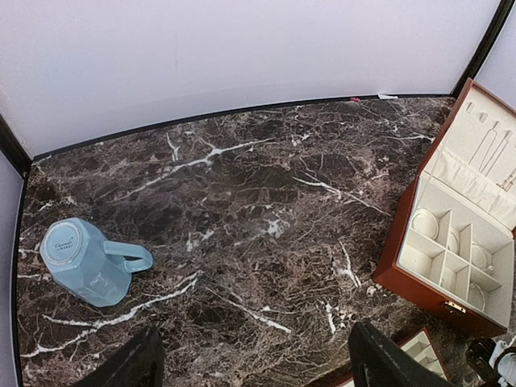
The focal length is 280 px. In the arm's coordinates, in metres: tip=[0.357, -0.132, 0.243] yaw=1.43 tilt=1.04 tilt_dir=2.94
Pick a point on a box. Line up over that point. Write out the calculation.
Box: pixel (447, 260)
Where the gripper would land: (238, 358)
Error right in the image ≈ 0.312 m
Error up in the image ≈ 0.104 m
Image right, in the arm's axes = (cos(yaw), sin(yaw)) = (cos(1.43), sin(1.43)) = (0.140, 0.990)
Image up, in the arm's axes = (-sin(yaw), cos(yaw)) = (-0.990, 0.140)
Move = error right × image right + error up × image up = 0.312 × (0.140, 0.990) + 0.104 × (-0.990, 0.140) = (-0.059, 0.323) m
Goal = tip + move = (0.357, -0.132) + (-0.059, 0.323) = (0.298, 0.191) m
Distance to move = √((-0.059)² + 0.323²) = 0.328 m
Lined up before the move (within 0.02 m)? 0.328 ≥ 0.02, so no
